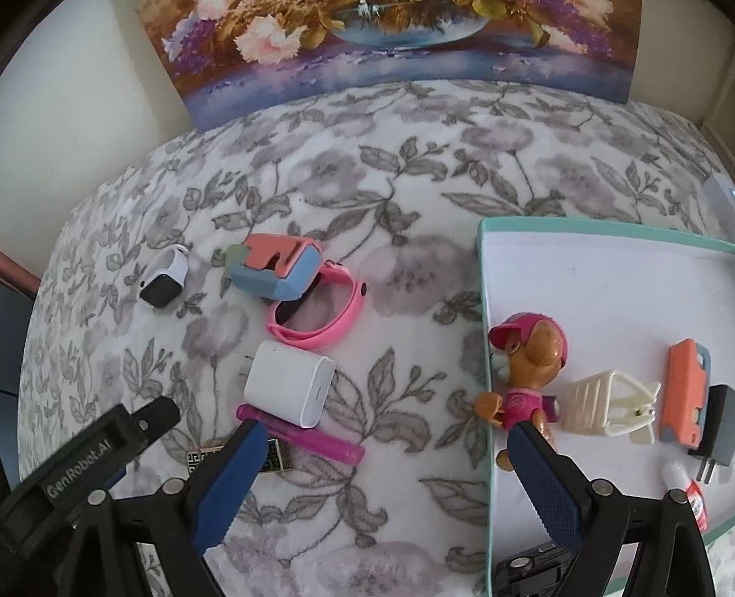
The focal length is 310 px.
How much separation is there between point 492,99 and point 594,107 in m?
0.14

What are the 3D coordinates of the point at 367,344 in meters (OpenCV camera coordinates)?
(0.000, 0.029, 0.190)

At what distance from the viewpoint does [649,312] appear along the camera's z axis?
0.15 m

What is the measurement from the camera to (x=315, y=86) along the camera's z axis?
31.8 cm

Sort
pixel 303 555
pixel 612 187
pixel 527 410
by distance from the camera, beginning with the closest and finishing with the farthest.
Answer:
1. pixel 527 410
2. pixel 303 555
3. pixel 612 187

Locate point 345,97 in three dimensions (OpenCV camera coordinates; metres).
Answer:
(-0.029, -0.239, 0.310)

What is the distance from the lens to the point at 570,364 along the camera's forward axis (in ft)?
0.51

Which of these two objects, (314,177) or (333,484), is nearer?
(333,484)

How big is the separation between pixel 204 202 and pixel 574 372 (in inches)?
14.12

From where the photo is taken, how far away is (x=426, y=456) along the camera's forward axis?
15.7cm

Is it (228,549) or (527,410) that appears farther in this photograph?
(228,549)

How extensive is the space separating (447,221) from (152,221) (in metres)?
0.34

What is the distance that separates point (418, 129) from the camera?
0.26 metres

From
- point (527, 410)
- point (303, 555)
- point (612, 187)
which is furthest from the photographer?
point (612, 187)

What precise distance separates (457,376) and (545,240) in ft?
0.36

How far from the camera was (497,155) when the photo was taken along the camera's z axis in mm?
230

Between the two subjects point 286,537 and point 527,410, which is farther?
point 286,537

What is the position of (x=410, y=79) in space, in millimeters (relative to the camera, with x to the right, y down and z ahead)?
(46, -266, 303)

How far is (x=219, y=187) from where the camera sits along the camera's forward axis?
0.29 metres

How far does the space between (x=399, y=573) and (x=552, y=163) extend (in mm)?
330

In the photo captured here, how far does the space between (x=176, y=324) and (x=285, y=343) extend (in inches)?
4.94

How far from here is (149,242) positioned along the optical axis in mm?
292

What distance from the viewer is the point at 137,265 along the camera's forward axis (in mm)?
283
